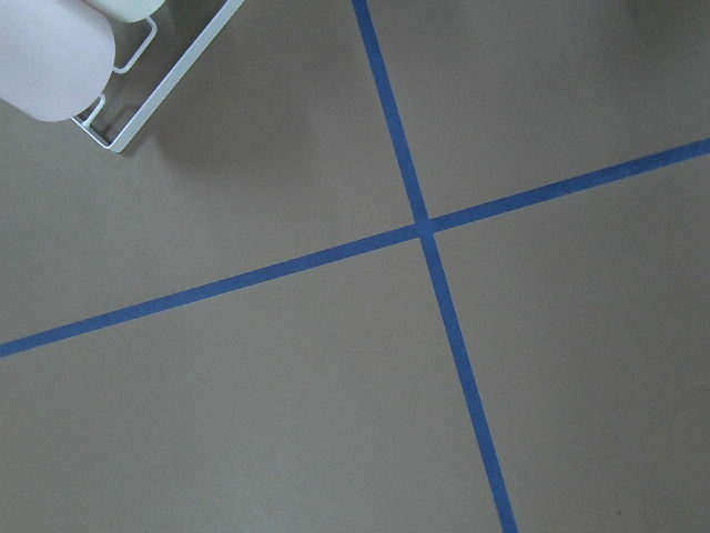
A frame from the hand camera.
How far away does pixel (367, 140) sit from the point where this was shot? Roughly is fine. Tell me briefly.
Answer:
36 cm or so.
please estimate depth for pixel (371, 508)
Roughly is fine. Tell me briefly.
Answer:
About 37 cm.
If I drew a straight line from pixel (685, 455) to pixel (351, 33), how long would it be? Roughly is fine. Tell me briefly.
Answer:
I get 36 cm.
